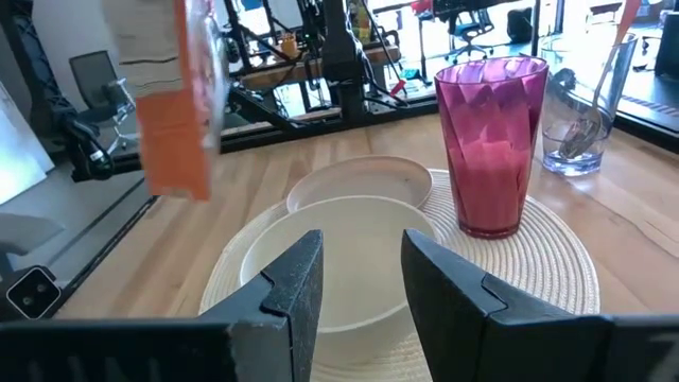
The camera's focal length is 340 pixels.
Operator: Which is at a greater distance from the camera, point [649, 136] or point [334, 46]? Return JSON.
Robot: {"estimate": "point [334, 46]"}
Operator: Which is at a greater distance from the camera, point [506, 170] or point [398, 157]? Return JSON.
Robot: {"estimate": "point [398, 157]"}
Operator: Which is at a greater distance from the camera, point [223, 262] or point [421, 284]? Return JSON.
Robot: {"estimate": "point [223, 262]"}
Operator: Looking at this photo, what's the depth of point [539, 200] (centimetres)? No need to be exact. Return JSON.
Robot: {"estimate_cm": 32}
